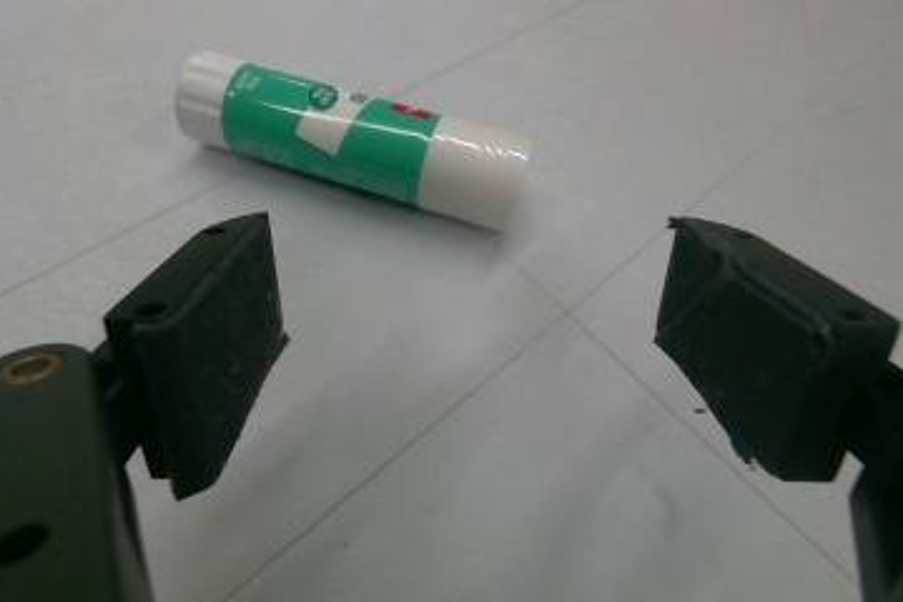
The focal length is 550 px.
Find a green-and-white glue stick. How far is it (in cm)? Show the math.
Pixel: (400, 151)
Edge pixels: (176, 87), (516, 185)
Span in pixels = sqrt((516 - 176)^2 + (185 - 87)^2) = 354 px
Real span ≈ 9.5 cm
Distance = focal length * real span / span in pixels = 550 * 9.5 / 354 = 14.8 cm
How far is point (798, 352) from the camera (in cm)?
7.1
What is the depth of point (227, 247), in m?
0.089
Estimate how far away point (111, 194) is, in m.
0.152
